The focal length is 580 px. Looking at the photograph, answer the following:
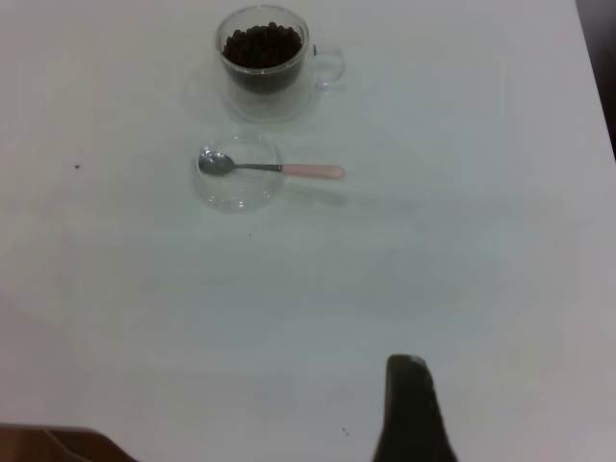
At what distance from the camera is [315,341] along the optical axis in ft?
1.526

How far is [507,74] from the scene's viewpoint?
59.0cm

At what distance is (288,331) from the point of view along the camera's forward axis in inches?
18.46

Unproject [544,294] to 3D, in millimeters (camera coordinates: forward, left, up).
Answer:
(482, -197, -47)

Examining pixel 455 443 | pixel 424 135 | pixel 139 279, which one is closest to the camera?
pixel 455 443

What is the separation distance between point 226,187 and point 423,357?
0.228 m

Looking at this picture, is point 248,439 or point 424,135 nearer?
point 248,439

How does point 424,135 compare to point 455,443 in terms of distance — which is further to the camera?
point 424,135

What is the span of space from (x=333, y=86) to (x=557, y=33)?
244 mm

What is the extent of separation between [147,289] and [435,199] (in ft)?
0.857

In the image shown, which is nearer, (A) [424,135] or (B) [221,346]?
(B) [221,346]

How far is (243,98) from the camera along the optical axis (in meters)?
0.563

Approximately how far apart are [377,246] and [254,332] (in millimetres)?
128

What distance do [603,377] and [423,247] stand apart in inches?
6.62

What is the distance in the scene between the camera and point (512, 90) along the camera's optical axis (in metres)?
0.580

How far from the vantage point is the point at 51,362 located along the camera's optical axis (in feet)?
1.506

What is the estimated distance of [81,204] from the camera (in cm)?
52.5

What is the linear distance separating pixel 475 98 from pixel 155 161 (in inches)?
12.37

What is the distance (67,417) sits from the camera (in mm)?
440

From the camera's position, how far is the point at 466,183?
1.743ft

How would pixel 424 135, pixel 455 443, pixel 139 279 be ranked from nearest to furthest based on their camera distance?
1. pixel 455 443
2. pixel 139 279
3. pixel 424 135

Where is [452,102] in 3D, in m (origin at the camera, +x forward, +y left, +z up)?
(0.574, -0.146, 0.131)

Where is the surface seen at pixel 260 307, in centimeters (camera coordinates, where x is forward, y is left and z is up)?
(47.9, 3.5, -5.9)
